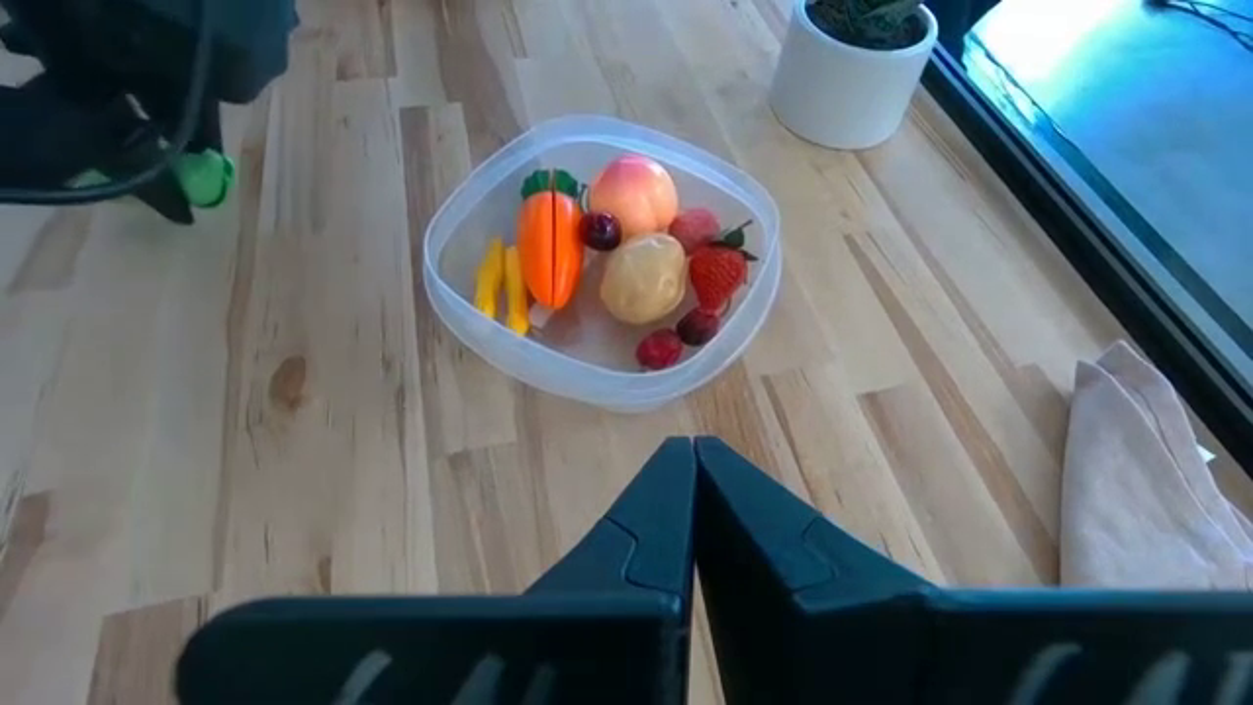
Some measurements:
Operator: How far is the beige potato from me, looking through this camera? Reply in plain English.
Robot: The beige potato sits about 13.3 in away.
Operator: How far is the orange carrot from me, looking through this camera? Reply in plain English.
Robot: The orange carrot sits about 13.6 in away.
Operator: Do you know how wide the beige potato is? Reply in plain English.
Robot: About 1.8 in, judging by the image.
